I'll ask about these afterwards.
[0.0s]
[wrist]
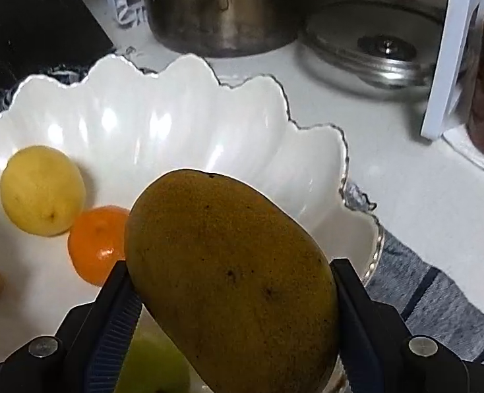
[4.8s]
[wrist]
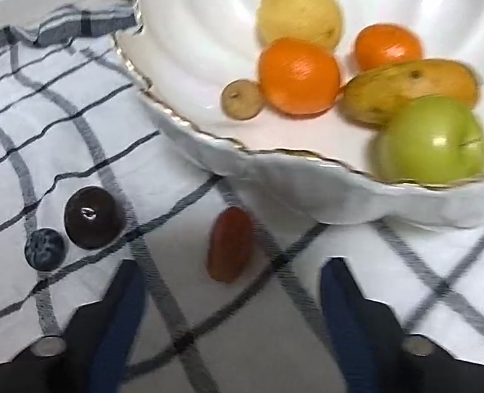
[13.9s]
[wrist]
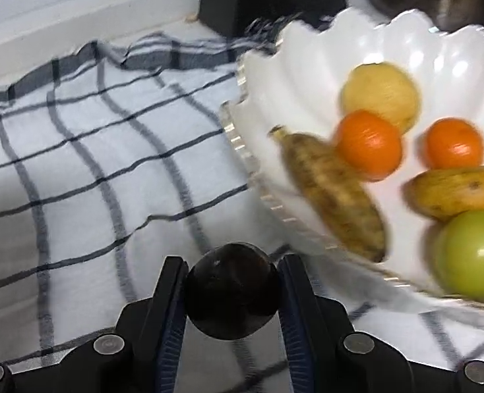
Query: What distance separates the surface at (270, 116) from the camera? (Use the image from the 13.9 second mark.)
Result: Depth: 27.1 cm.
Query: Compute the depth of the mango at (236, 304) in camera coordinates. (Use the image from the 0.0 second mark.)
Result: I'd say 9.4 cm.
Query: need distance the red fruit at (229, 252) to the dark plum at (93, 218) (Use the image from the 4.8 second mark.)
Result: Best guess: 6.5 cm.
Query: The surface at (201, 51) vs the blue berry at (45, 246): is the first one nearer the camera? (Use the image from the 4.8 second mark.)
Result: no
